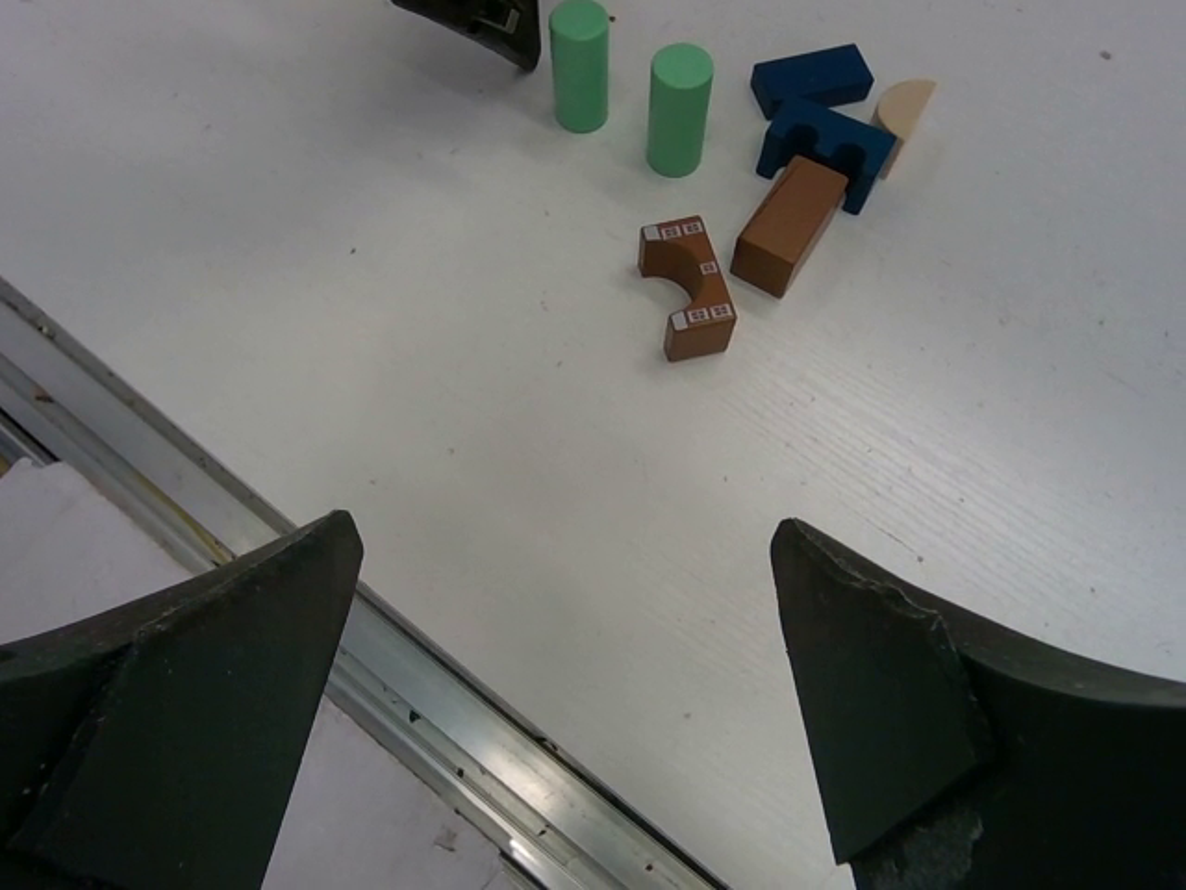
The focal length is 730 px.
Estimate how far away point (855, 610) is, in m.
0.105
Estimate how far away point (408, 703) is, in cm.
30.2
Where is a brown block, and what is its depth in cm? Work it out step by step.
Location: (677, 254)
Edges: (666, 223), (706, 353)
Span in the image = sqrt((706 - 666)**2 + (353 - 223)**2) = 136 px
Real span ~ 6.4 cm
Distance from the camera = focal length * real span / span in the image = 730 * 6.4 / 136 = 34.4 cm
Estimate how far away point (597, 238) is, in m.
0.376
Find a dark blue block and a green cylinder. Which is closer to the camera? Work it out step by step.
Dark blue block: pixel (834, 75), depth ~ 39.2 cm
Green cylinder: pixel (681, 65), depth ~ 33.7 cm
Comparison: 33.7 < 39.2
Closer to the camera: green cylinder
